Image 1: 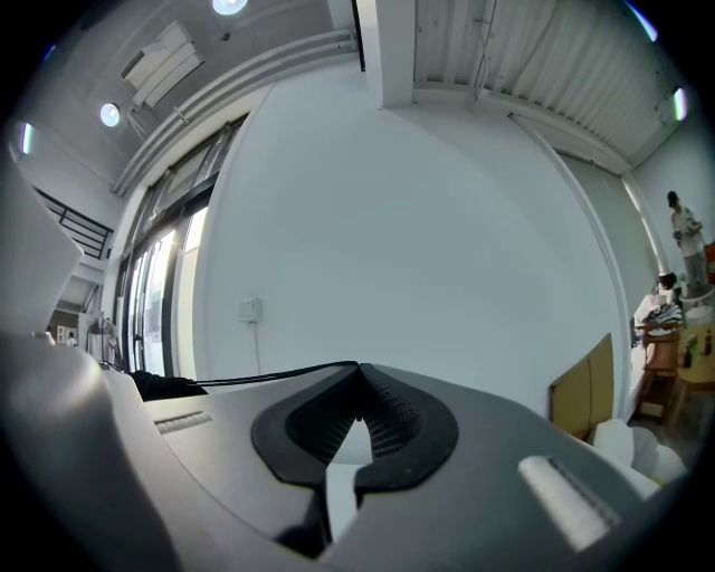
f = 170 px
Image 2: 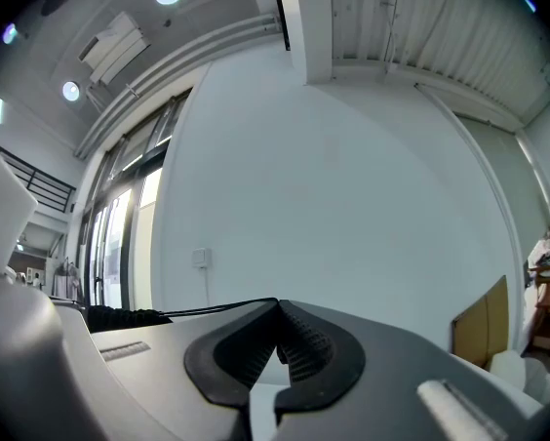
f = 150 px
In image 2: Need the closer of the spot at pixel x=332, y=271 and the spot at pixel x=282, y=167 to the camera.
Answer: the spot at pixel x=332, y=271
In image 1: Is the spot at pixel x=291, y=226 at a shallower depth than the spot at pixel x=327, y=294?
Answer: no
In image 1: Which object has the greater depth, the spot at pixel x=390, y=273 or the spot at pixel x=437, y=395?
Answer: the spot at pixel x=390, y=273
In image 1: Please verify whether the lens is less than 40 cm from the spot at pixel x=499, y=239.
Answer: no
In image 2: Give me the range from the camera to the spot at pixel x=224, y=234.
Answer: 65.0 cm
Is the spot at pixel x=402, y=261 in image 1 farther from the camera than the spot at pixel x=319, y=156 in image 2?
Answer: no
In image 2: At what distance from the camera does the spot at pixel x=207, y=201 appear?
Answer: 72.8 cm
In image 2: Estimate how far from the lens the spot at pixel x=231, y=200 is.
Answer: 69.6 cm
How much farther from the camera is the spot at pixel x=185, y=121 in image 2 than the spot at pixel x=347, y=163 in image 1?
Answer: 37.7 cm
